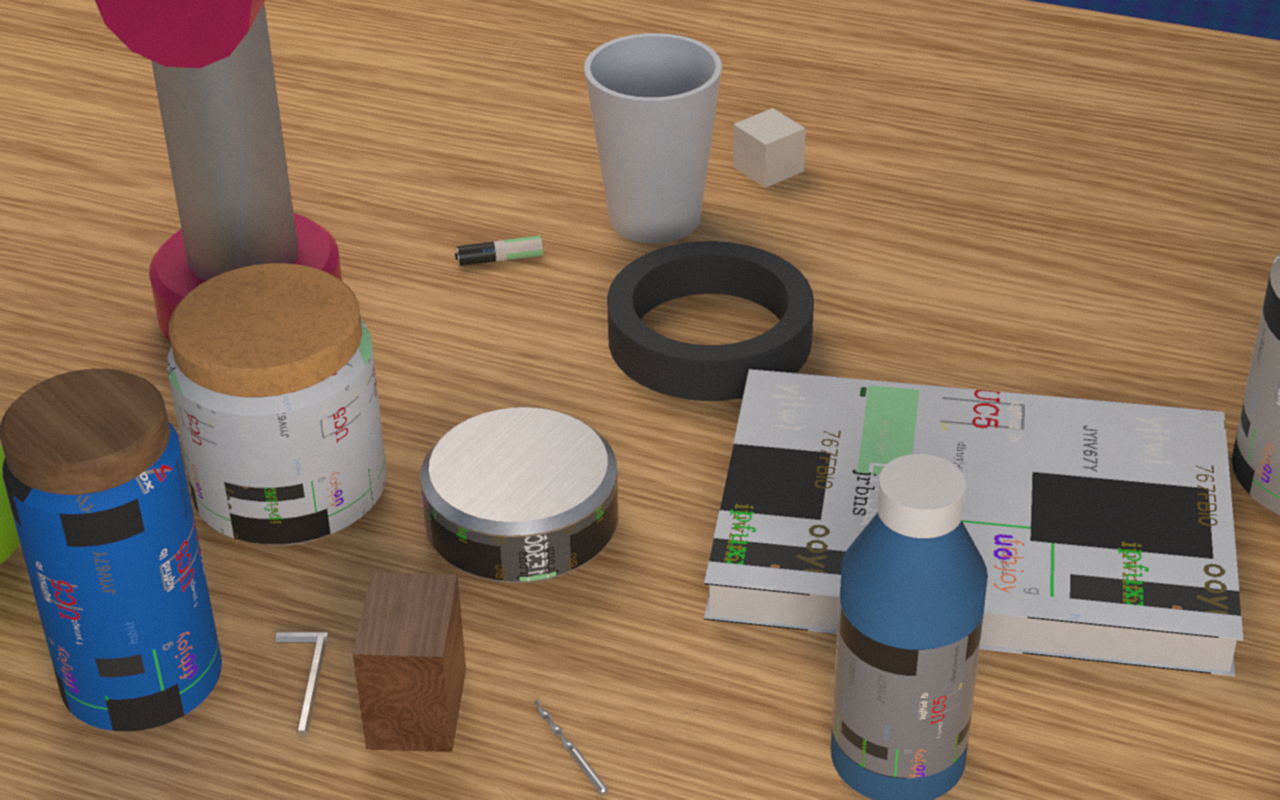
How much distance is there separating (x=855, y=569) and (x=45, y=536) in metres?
0.29

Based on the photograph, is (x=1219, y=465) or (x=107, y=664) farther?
(x=1219, y=465)

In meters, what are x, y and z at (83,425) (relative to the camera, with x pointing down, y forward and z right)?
(0.009, 0.754, -0.202)

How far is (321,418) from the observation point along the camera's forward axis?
868 millimetres

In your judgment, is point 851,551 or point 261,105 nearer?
point 851,551

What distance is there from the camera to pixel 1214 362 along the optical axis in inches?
39.51

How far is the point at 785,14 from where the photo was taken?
4.235ft

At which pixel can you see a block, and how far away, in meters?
(410,662), 0.783 meters

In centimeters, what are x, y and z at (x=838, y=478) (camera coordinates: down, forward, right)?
(3.4, 90.7, 8.6)

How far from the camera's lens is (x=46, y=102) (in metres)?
1.22

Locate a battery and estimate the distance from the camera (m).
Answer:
[499, 250], 1.074 m

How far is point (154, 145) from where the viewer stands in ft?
3.87

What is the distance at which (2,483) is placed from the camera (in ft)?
2.86

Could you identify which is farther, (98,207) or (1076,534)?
(98,207)

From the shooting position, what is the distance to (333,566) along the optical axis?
898 mm

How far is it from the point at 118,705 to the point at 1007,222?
1.767 feet

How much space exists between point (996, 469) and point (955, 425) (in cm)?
3.4

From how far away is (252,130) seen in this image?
0.96 m

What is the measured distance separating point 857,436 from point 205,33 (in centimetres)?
33.7
